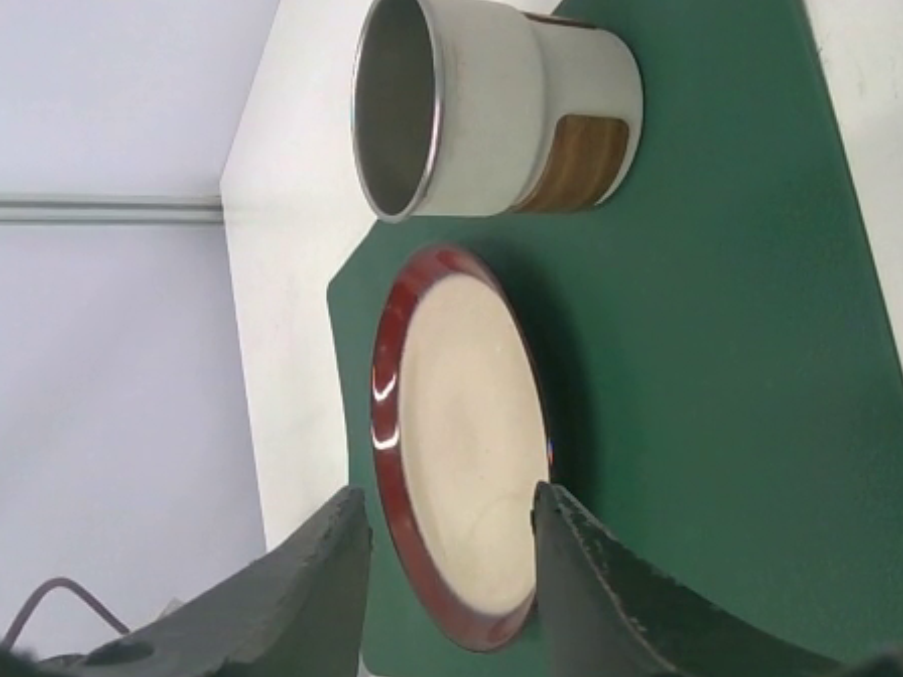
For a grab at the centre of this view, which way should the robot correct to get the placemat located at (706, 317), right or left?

right

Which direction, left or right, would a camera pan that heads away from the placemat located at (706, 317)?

left

